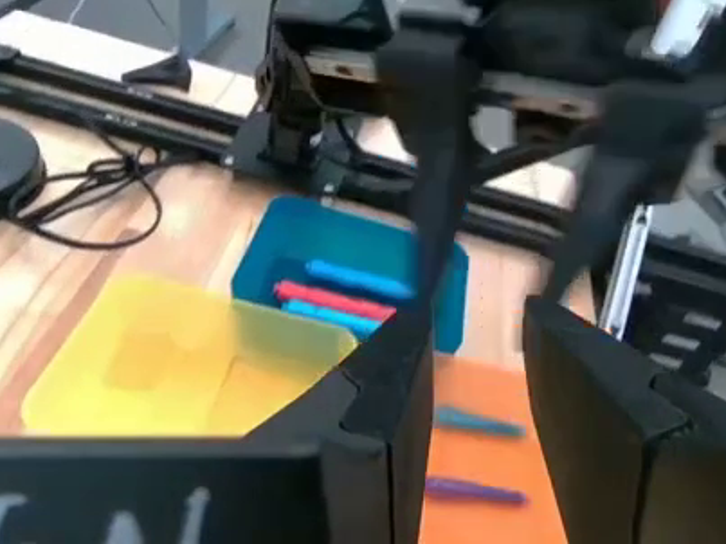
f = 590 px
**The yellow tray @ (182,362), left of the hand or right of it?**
Left.

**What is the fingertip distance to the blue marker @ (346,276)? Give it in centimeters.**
43.8 cm.

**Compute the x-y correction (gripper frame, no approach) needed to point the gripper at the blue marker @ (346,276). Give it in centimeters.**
8.8 cm to the left; 17.2 cm down.

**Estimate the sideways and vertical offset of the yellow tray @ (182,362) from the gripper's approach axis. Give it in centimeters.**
20.5 cm to the left; 20.1 cm down.

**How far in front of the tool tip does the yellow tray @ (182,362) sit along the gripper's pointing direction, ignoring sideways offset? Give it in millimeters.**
294 mm.

